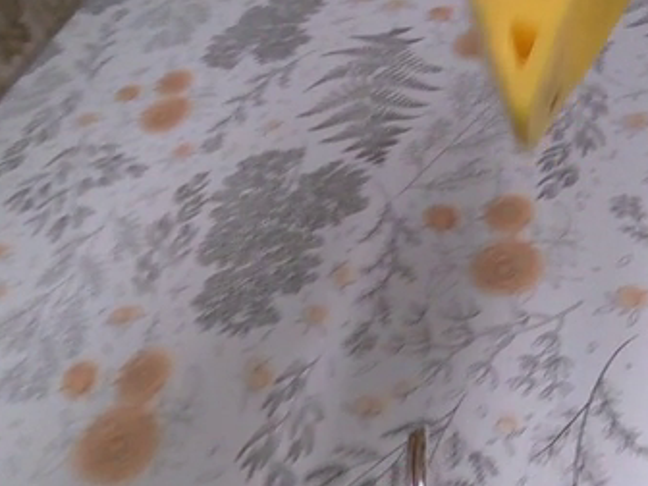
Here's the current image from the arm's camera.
Give the depth of point (124, 288) relative to the camera. Answer in m.

0.464 m

Find which of point (610, 267) and point (66, 26) lies farther from the camera.

Point (66, 26)

Measure point (232, 429) to point (66, 26), straight line. Answer in m.

0.505 m

How far from the camera would you say point (249, 323) is? Answer in m.

0.418 m

